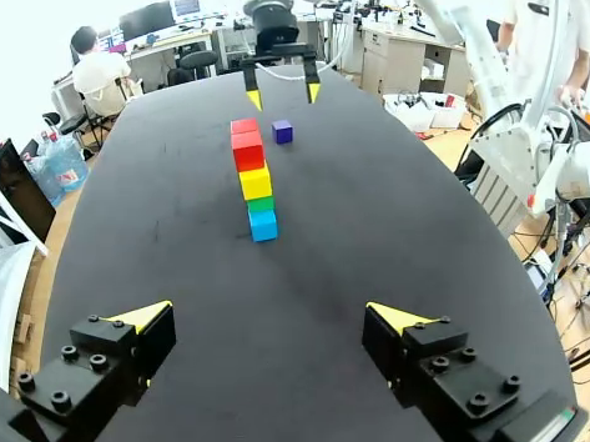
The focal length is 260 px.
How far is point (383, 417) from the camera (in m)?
0.170
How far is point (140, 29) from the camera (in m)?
2.064
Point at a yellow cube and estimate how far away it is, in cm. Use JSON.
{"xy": [257, 186], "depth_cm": 27.7}
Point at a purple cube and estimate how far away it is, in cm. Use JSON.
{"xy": [282, 129], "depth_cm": 44.8}
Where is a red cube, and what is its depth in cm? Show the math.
Position in the image: (246, 145)
Edge pixels: (244, 133), (251, 169)
Span in the image = sqrt((251 - 244)^2 + (169 - 133)^2) = 37 px
True span: about 4.0 cm
Depth = focal length * true span / span in the image = 260 * 4.0 / 37 = 28.1 cm
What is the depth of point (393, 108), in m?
1.784
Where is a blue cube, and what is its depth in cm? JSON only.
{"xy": [262, 220], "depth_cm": 30.8}
